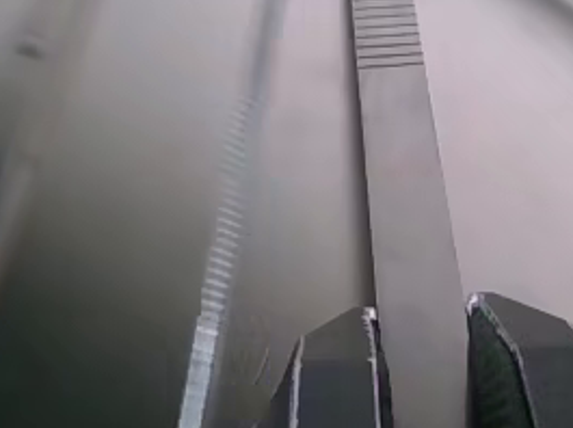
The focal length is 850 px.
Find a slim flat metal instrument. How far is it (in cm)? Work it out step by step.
Location: (383, 87)
Edges: (363, 150), (438, 141)
Span in the image = sqrt((438 - 363)**2 + (150 - 141)**2) = 76 px
Real span ~ 1.0 cm
Distance from the camera = focal length * real span / span in the image = 850 * 1.0 / 76 = 11.2 cm
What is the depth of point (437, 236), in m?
0.104
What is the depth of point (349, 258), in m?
0.122
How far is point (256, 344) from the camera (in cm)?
11.3
